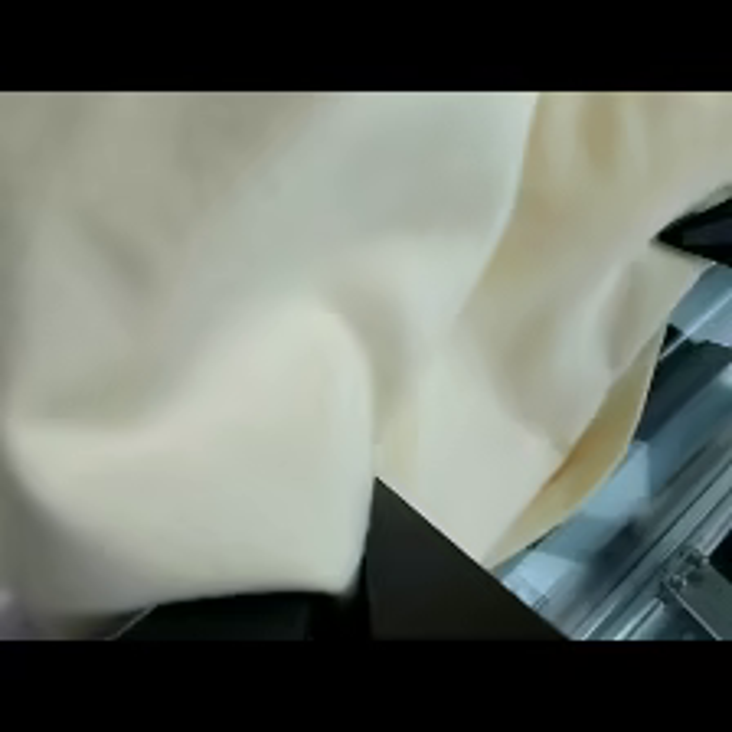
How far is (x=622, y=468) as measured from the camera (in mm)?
392

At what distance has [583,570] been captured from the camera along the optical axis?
0.409m

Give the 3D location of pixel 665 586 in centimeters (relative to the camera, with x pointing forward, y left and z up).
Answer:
(43.4, -17.9, -11.5)

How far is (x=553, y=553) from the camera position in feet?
1.242

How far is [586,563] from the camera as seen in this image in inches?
16.05

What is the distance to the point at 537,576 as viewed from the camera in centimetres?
37.6

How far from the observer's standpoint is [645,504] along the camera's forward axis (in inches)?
16.88

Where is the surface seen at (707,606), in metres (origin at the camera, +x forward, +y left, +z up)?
(0.421, -0.196, -0.122)

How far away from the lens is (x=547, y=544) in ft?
1.211

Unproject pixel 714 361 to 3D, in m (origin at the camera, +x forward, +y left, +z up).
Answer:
(0.419, -0.199, 0.009)

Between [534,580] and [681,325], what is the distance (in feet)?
0.468

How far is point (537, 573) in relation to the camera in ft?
1.230

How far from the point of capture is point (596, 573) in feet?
1.382

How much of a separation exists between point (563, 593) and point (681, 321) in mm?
149

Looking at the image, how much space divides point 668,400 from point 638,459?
3.4 cm
